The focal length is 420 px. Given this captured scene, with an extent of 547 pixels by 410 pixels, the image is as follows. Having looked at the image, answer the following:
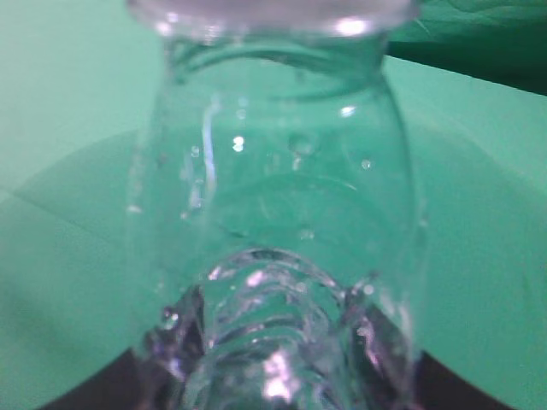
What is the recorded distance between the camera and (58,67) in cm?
37.4

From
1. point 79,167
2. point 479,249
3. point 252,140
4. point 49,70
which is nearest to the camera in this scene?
point 479,249

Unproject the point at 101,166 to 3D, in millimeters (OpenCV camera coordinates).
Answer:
(-113, -15, 273)

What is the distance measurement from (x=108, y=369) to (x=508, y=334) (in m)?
0.190

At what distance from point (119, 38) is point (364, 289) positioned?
1.182 feet

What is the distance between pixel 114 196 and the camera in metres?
0.254

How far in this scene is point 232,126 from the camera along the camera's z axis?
0.332 m

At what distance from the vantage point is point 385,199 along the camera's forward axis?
10.62 inches

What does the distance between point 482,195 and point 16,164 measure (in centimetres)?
30.0

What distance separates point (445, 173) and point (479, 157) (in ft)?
0.122

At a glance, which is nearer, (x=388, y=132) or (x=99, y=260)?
(x=99, y=260)

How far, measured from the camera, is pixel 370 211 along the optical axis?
0.860 ft

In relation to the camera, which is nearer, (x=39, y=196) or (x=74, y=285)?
(x=74, y=285)

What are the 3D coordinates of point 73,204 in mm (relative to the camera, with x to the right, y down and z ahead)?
(-118, 8, 245)

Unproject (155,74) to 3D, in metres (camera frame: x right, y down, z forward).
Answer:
(-0.107, -0.103, 0.376)

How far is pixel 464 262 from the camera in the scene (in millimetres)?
230

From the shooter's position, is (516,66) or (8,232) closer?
(8,232)

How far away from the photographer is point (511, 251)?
0.781ft

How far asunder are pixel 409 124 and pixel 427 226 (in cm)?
11.6

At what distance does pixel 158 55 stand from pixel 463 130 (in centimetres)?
28.3

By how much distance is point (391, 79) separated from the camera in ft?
1.305

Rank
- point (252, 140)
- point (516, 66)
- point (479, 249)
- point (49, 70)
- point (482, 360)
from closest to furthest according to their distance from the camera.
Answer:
point (482, 360)
point (479, 249)
point (252, 140)
point (49, 70)
point (516, 66)

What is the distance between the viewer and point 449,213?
0.259 metres
